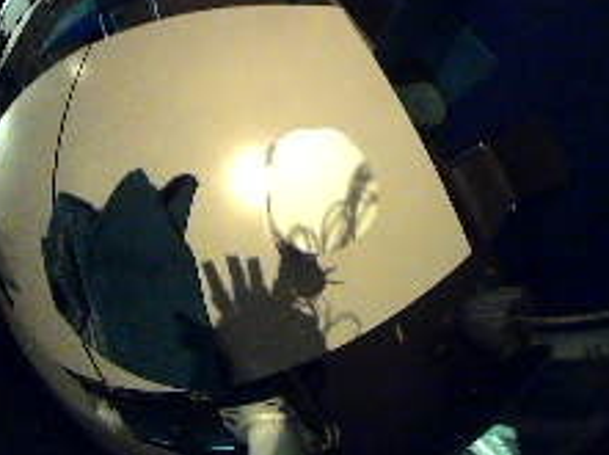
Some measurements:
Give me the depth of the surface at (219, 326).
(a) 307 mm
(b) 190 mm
(a)
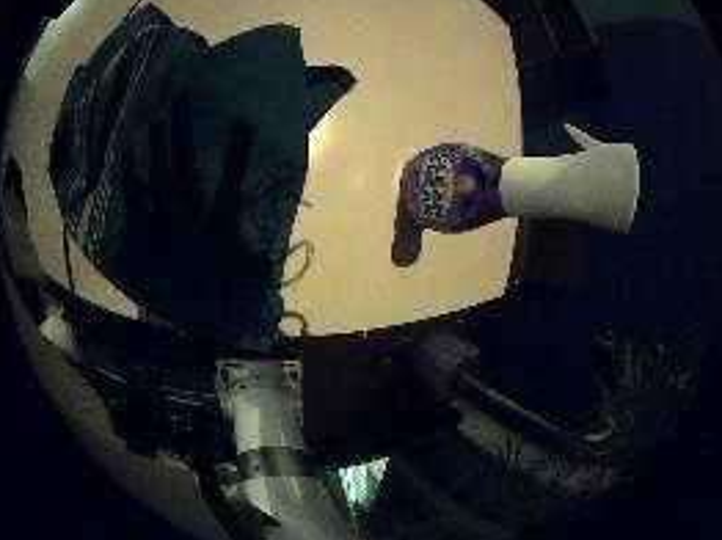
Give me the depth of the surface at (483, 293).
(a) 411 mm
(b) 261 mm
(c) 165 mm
(a)
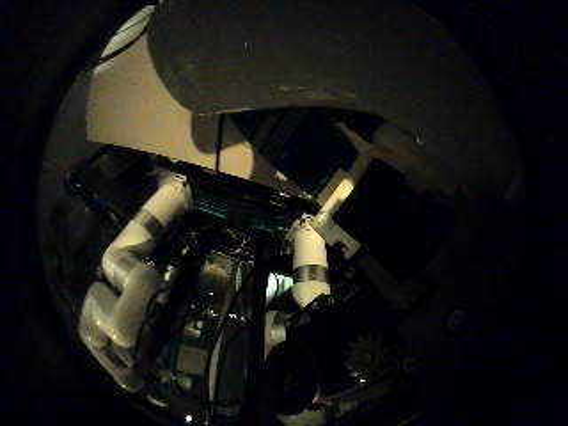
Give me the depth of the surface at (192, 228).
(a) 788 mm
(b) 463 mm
(b)
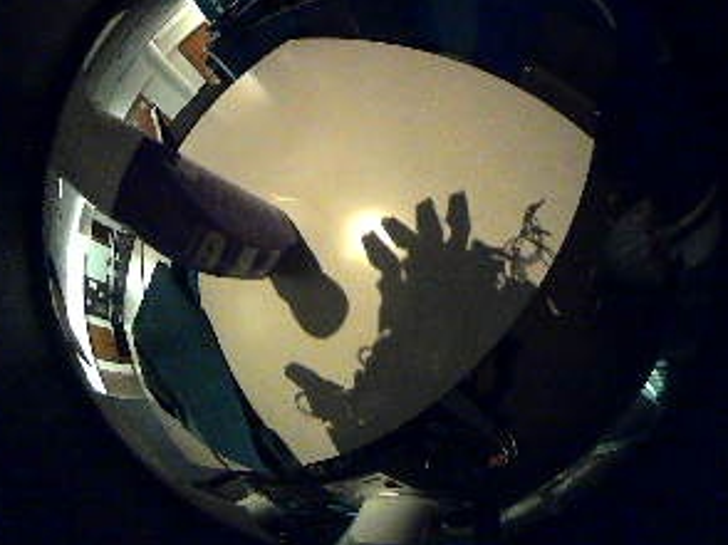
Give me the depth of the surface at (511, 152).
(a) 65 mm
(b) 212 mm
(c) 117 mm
(c)
